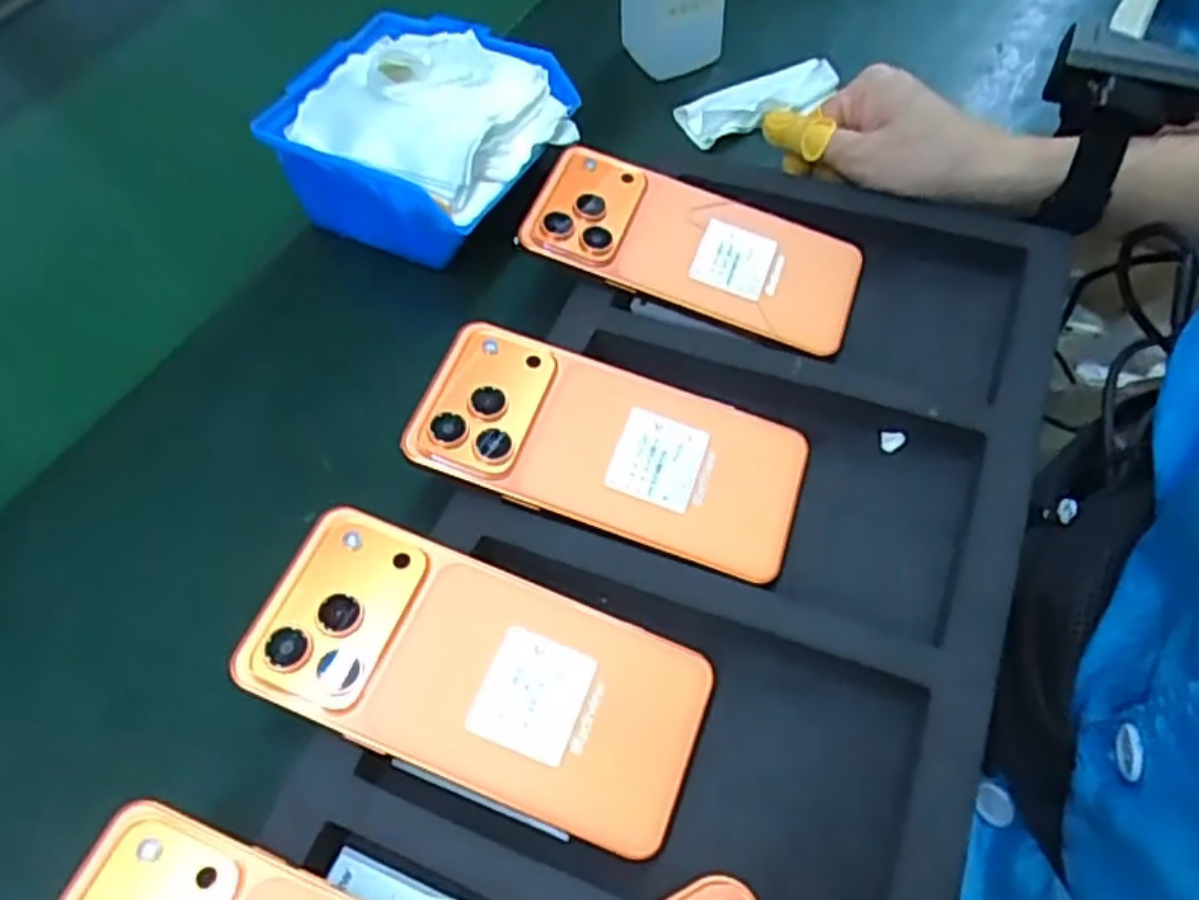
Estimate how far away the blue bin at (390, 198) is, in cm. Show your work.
Edges: (484, 27), (318, 228)
Real size parallel to the image plane ≈ 14.4 cm
Size in pixels = √((484 - 318)² + (228 - 27)²) = 261 px
Focal length ≈ 850 px
Distance from the camera = focal length × real size / size in pixels = 850 × 14.4 / 261 = 46.9 cm
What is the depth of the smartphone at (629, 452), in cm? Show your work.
Edges: (425, 388), (794, 512)
Real size parallel to the image plane ≈ 16.6 cm
Size in pixels = √((794 - 425)² + (512 - 388)²) = 389 px
Distance from the camera = focal length × real size / size in pixels = 850 × 16.6 / 389 = 36.3 cm
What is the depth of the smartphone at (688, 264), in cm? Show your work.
Edges: (537, 194), (853, 306)
Real size parallel to the image plane ≈ 16.9 cm
Size in pixels = √((853 - 537)² + (306 - 194)²) = 335 px
Distance from the camera = focal length × real size / size in pixels = 850 × 16.9 / 335 = 42.9 cm
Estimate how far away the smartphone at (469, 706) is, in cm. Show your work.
Edges: (270, 593), (687, 770)
Real size parallel to the image plane ≈ 16.7 cm
Size in pixels = √((687 - 270)² + (770 - 593)²) = 453 px
Distance from the camera = focal length × real size / size in pixels = 850 × 16.7 / 453 = 31.3 cm
